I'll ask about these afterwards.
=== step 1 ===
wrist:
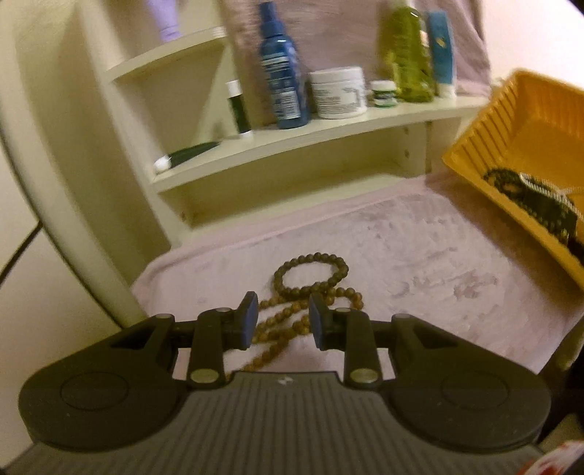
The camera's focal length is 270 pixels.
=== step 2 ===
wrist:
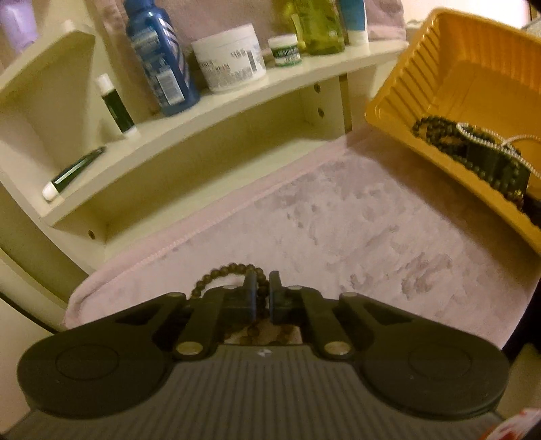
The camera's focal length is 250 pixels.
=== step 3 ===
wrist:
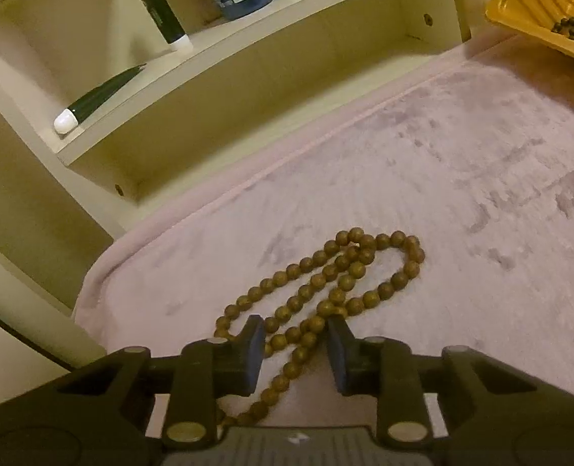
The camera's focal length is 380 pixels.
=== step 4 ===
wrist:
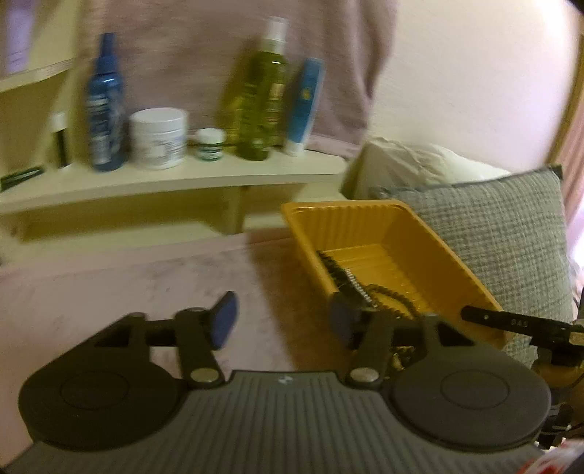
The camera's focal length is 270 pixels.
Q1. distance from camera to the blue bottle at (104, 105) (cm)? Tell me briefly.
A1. Roughly 20 centimeters.

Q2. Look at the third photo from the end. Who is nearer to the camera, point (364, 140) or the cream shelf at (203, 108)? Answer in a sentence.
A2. I'd say the cream shelf at (203, 108).

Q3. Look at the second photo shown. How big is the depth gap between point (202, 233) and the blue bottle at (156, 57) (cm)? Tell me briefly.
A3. Approximately 6 centimeters.

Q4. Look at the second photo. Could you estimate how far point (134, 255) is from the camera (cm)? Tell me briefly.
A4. Maybe 23 centimeters.

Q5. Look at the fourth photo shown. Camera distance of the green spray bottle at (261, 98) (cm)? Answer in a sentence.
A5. That's 28 centimeters.

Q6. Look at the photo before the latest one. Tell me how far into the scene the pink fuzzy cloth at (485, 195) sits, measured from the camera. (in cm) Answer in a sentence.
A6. That's 18 centimeters.

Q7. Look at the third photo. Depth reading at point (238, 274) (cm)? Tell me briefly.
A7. 21 centimeters.

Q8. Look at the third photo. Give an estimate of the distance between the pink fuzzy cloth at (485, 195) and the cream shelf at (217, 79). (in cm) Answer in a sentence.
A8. My estimate is 25 centimeters.

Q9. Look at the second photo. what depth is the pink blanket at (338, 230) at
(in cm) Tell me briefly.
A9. About 19 centimeters.

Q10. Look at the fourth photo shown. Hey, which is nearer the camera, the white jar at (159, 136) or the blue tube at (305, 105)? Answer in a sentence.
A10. Pretty sure it's the white jar.

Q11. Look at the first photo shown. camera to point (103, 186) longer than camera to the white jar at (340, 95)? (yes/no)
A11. Yes

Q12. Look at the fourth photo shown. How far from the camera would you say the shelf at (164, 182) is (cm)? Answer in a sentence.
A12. It's about 26 centimeters away.

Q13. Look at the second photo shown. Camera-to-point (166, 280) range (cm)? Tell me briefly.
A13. 20 centimeters.

